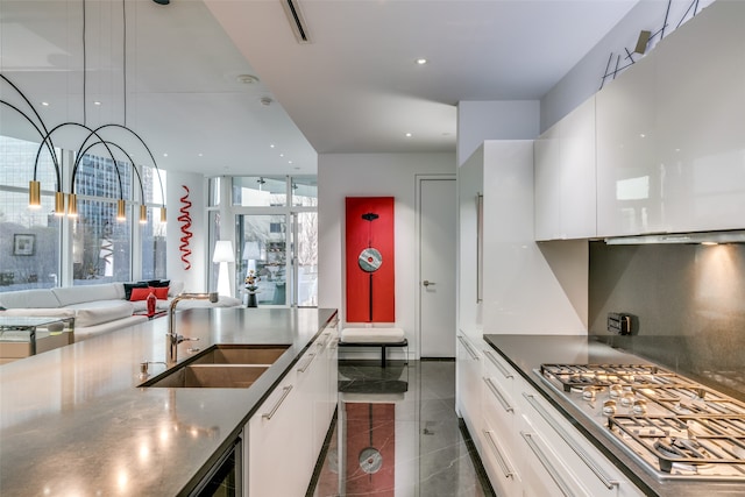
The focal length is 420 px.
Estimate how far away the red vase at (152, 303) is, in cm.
374.2
